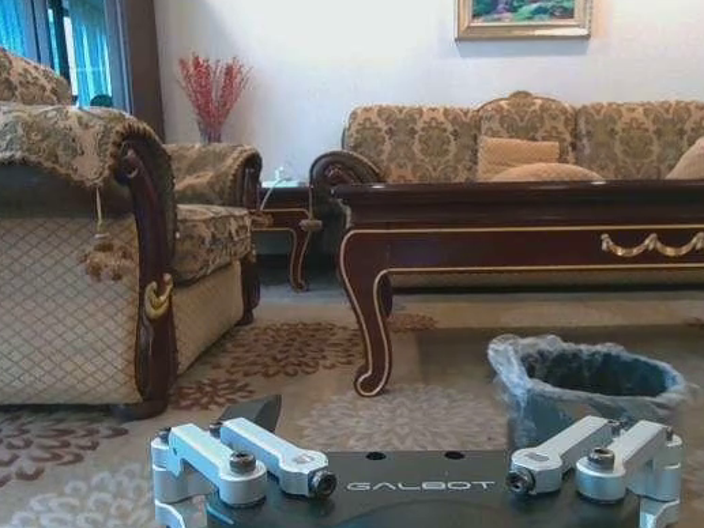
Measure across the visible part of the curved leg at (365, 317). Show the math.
Real size ≈ 39.3 cm
Endpoints: (359, 236), (372, 395)
Size in the image = √((372 − 359)² + (395 − 236)²) = 160 px
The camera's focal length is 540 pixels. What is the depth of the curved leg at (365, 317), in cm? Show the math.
Depth = focal length × real size / size in the image = 540 × 39.3 / 160 = 132.6 cm
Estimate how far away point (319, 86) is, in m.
3.251
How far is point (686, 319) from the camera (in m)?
1.987
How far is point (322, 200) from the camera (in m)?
2.498
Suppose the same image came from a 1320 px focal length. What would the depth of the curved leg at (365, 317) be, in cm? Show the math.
Depth = focal length × real size / size in the image = 1320 × 39.3 / 160 = 324.2 cm
